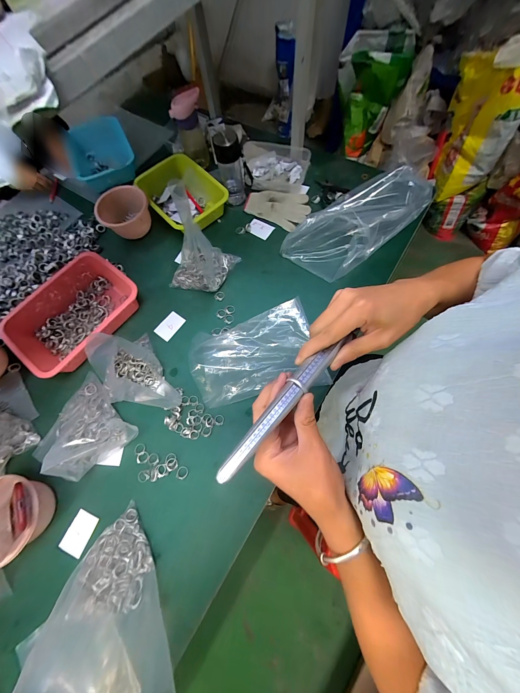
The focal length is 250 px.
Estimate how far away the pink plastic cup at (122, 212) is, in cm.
76.9
